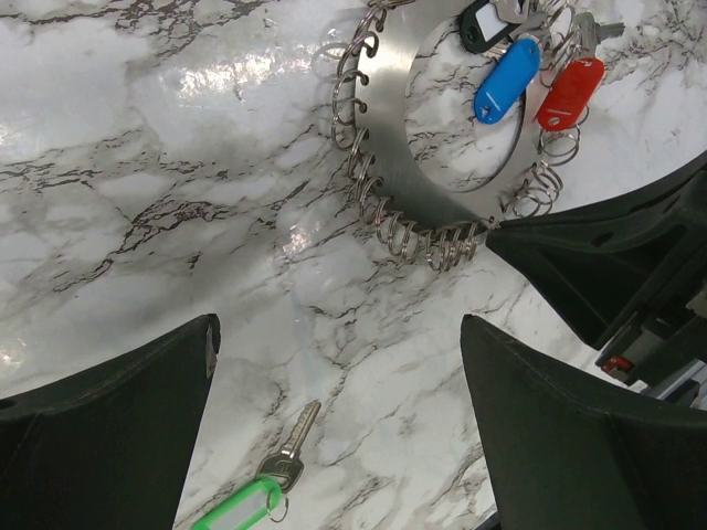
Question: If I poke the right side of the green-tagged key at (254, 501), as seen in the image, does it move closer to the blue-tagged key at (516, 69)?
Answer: no

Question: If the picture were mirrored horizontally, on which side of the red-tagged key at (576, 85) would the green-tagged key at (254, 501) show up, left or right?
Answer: right

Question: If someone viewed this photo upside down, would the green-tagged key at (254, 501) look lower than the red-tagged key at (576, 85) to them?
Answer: no

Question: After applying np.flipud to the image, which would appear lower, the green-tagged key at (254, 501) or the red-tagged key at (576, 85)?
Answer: the red-tagged key

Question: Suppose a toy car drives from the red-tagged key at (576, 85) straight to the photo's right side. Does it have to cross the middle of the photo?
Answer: no

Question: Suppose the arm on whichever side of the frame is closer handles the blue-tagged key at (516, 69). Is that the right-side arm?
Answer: yes

